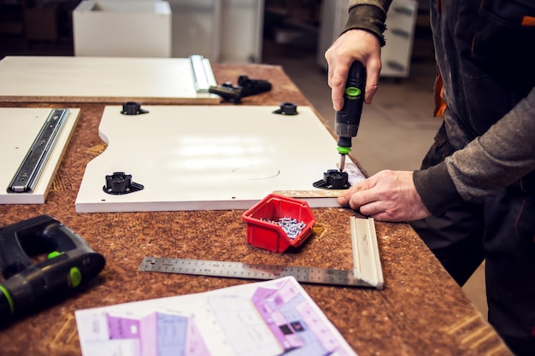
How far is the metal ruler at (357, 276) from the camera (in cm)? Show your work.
Opposite edges: (141, 262), (384, 279)
Real size ≈ 38.1 cm
Size in pixels = √((384 - 141)² + (279 - 262)²) = 244 px
Focal length ≈ 540 px
Depth = focal length · real size / size in pixels = 540 · 38.1 / 244 = 84.3 cm
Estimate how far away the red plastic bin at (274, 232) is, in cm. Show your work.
Opposite edges: (242, 219), (315, 219)
Real size ≈ 12.7 cm
Size in pixels = 315 - 242 = 73 px
Depth = focal length · real size / size in pixels = 540 · 12.7 / 73 = 93.9 cm
